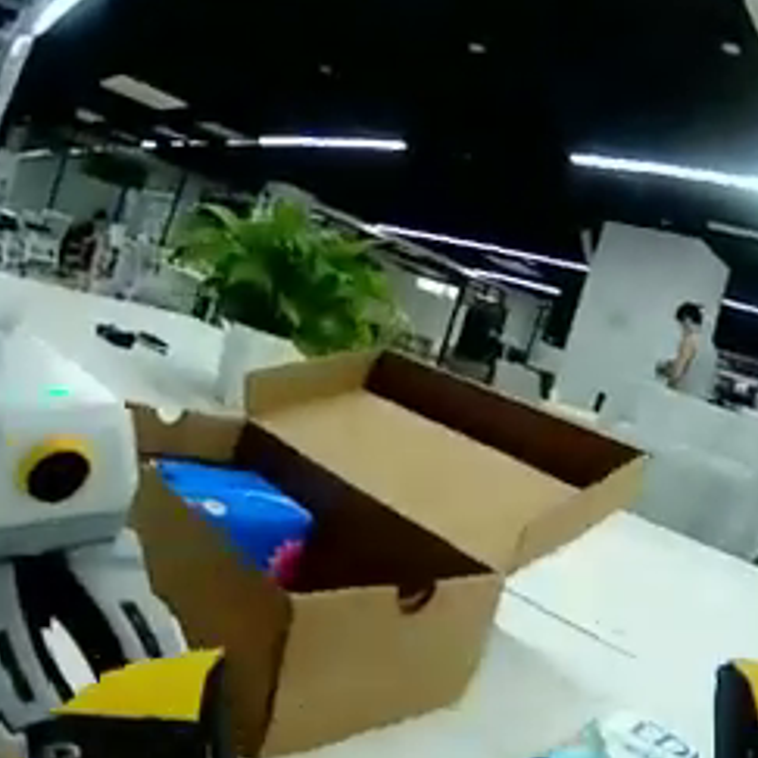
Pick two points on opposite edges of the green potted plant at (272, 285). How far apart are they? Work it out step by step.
Real size ≈ 26.0 cm
Opposite edges: (213, 305), (373, 253)
Apparent size = √((373 − 213)² + (305 − 253)²) = 168 px
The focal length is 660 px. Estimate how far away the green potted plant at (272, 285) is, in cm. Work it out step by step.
Depth = focal length × real size ÷ apparent size = 660 × 26.0 ÷ 168 = 102.1 cm
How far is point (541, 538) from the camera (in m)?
0.372
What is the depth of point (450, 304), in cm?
537.1
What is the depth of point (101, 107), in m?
4.861
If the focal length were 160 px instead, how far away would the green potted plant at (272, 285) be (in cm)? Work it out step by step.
Depth = focal length × real size ÷ apparent size = 160 × 26.0 ÷ 168 = 24.8 cm
